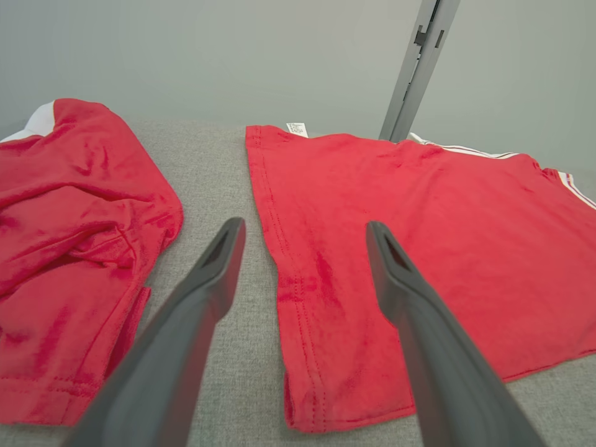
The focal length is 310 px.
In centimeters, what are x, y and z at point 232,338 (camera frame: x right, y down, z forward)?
(-3.8, 6.6, 17.5)

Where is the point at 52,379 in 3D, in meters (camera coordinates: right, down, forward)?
(-0.103, 0.065, 0.122)

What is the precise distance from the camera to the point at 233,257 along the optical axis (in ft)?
0.289

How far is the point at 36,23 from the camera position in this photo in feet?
1.772

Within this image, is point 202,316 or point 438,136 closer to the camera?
point 202,316

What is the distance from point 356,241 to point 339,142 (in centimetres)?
17.8

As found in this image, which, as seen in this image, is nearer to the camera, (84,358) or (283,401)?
(84,358)

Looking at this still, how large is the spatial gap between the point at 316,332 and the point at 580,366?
0.178 m

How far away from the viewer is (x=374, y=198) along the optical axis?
0.291 metres

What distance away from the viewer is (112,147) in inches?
9.84

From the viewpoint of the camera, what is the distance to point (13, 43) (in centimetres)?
55.8

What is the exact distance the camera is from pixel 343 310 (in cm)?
18.9

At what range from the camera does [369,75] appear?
0.650 m

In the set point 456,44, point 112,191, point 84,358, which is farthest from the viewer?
point 456,44

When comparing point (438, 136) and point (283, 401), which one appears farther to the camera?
point (438, 136)

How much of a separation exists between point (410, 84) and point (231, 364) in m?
0.706

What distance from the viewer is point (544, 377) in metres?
0.185

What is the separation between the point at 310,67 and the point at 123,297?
2.017 ft

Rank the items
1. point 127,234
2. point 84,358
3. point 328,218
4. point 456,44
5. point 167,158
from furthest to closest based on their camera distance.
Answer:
point 456,44
point 167,158
point 328,218
point 127,234
point 84,358

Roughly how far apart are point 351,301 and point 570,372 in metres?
0.148

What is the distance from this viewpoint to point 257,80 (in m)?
0.640

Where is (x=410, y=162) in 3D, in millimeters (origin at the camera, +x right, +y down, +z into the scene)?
(136, -74, 366)

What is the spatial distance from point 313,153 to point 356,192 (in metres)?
0.084
